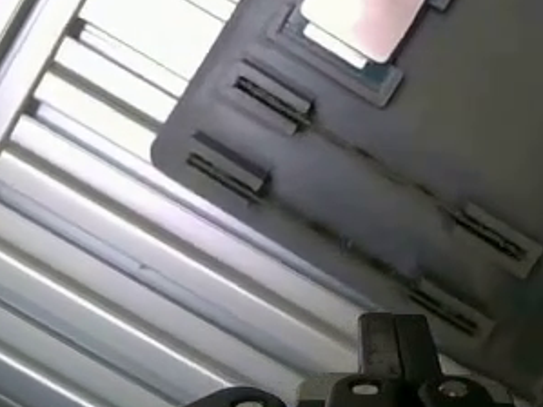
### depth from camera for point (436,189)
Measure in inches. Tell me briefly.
Somewhere near 11.9 inches.

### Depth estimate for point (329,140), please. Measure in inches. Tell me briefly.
Estimated at 11.9 inches.

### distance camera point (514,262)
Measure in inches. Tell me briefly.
Around 11.3 inches.

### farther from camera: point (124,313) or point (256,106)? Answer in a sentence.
Point (124,313), it's more distant.

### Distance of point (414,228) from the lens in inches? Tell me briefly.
12.0 inches from the camera.

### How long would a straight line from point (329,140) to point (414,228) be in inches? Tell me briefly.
Roughly 2.1 inches in a straight line.

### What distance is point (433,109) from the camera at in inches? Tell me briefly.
11.7 inches.

